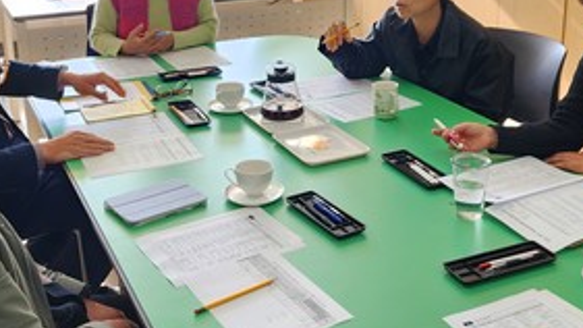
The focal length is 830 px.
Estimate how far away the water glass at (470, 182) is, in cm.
181.6
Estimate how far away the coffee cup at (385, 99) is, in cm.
247.6
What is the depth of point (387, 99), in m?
2.436
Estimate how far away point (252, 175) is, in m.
1.897
